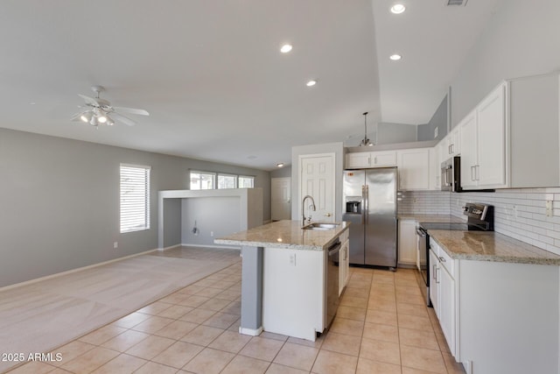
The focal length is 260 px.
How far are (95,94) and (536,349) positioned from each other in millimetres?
4589

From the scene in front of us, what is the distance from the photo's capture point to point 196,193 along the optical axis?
616cm

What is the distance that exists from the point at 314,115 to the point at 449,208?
3.02 meters

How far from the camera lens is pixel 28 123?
374 cm

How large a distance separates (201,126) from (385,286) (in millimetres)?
4095

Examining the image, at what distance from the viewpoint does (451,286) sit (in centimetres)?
196

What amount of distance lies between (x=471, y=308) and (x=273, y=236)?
1.63m

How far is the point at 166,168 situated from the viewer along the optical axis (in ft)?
21.4

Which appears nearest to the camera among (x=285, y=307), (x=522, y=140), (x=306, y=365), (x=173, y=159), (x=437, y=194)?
(x=522, y=140)

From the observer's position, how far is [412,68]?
3.50 m

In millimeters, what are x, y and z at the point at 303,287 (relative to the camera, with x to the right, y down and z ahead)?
(207, 899, 2365)

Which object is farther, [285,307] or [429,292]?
[429,292]

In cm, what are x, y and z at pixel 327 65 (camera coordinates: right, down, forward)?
(62, -158, 343)

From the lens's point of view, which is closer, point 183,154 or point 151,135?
point 151,135

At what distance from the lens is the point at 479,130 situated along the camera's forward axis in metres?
2.19

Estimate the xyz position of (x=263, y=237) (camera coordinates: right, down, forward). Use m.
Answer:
(-0.15, 0.48, 2.50)

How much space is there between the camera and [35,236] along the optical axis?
162 inches

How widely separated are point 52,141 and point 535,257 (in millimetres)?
6069

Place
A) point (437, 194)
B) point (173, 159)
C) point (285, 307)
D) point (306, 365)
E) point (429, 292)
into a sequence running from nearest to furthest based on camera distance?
point (306, 365), point (285, 307), point (429, 292), point (437, 194), point (173, 159)

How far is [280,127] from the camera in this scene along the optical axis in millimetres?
5785

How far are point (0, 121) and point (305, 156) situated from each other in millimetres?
4365

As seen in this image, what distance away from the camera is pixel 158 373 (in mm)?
1954

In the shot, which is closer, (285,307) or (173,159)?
(285,307)
